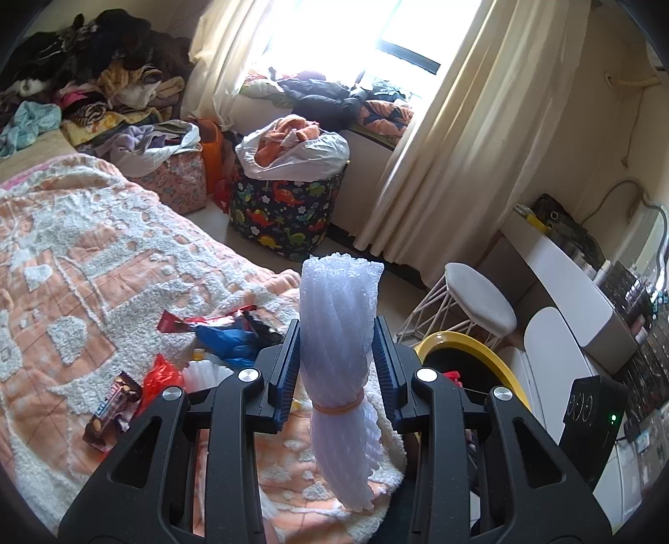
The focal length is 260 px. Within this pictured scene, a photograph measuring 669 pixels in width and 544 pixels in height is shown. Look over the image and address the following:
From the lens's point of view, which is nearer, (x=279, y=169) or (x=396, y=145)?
(x=279, y=169)

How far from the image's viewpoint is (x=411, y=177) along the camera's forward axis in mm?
1124

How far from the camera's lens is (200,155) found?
3.733 feet

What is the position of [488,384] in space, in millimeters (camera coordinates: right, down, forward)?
(283, 216, 375)

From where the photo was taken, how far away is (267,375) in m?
0.079

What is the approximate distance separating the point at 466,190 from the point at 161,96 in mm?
1784

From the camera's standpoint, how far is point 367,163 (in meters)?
1.267

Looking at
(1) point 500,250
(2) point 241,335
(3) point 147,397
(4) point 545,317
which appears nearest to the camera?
(3) point 147,397

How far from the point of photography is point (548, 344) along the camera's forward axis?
0.543 metres

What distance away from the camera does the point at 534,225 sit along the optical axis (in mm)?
942

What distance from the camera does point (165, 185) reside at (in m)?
0.965

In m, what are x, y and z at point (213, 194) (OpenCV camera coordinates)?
(-0.725, -0.431, 1.384)

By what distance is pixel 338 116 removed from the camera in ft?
3.808

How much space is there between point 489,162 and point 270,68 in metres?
1.612

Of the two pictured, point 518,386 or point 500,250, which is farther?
point 500,250

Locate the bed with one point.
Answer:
[84, 234]

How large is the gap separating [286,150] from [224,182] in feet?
2.079

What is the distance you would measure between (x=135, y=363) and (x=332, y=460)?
7.72 inches
